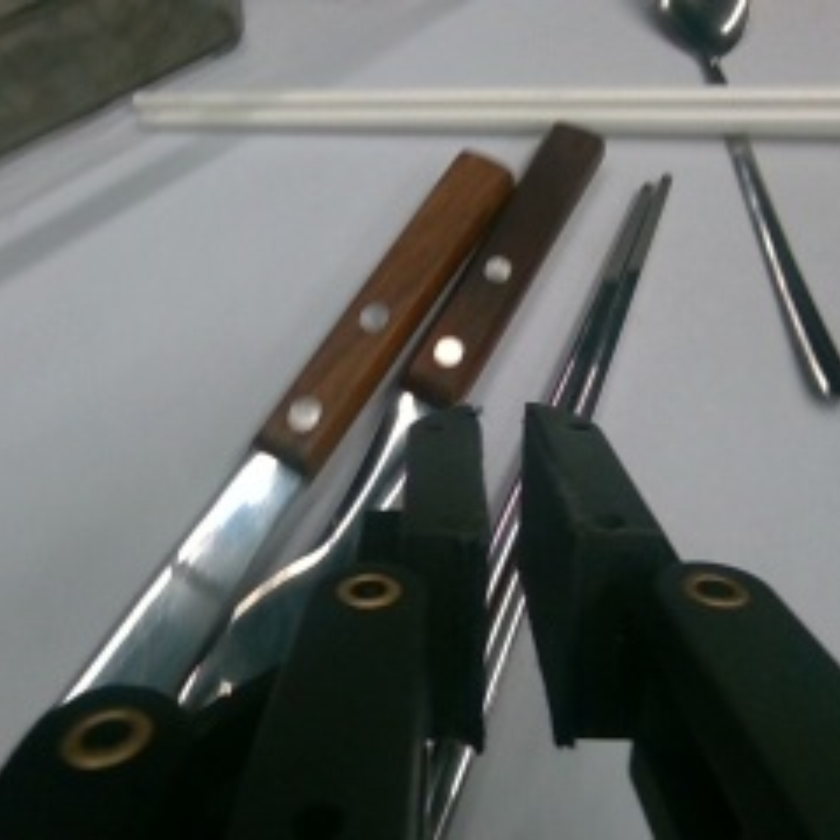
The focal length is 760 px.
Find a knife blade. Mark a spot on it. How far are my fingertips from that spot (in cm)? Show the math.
Where the fingertips would meet: pixel (495, 470), depth ≈ 11.4 cm
Knife blade: pixel (148, 652), depth ≈ 12.5 cm
Ahead = object depth − fingertip depth = 12.5 − 11.4 = 1.1 cm
Right of the fingertips ≈ -5.6 cm
Down from the fingertips ≈ 3.1 cm
Total distance = √(ahead² + right² + down²) = √(1.1² + (-5.6)² + 3.1²) = 6.5 cm
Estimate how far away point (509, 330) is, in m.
0.176
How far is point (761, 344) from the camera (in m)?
0.183
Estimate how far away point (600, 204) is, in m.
0.202
